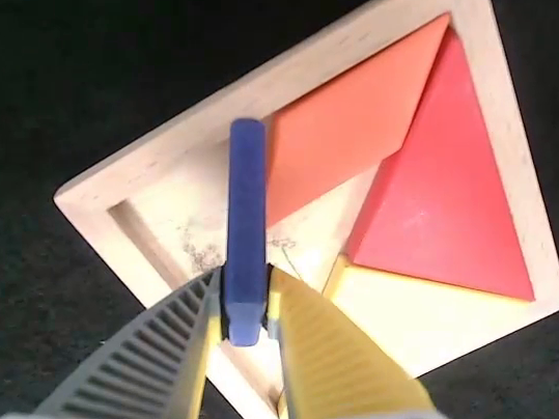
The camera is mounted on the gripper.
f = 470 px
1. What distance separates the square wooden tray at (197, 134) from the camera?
12.5 cm.
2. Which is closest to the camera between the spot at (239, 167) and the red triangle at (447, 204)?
The spot at (239, 167) is the nearer one.
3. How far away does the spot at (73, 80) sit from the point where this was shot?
About 11.7 cm.
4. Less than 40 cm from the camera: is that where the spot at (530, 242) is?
Yes.
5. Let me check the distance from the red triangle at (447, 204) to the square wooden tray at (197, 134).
Approximately 7.6 cm.
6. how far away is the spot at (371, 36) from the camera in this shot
11.7 cm.
